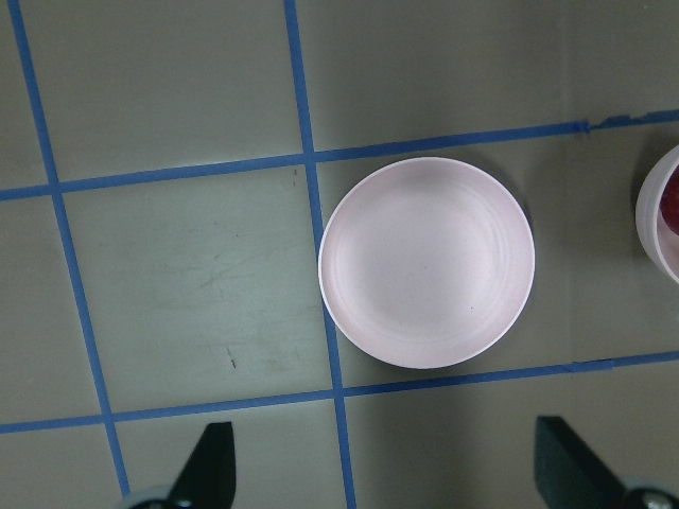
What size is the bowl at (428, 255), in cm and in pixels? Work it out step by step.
True size ≈ 19.9 cm
Edge pixels: (349, 340), (502, 187)
Size in the image = √((502 - 349)² + (340 - 187)²) = 216 px
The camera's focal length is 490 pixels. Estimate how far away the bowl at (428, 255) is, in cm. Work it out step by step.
Depth = focal length · true size / size in the image = 490 · 19.9 / 216 = 45.1 cm
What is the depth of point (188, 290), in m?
0.484
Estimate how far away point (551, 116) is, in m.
0.451
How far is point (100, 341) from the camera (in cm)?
49.4
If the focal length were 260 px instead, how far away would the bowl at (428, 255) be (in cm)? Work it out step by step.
Depth = focal length · true size / size in the image = 260 · 19.9 / 216 = 24.0 cm
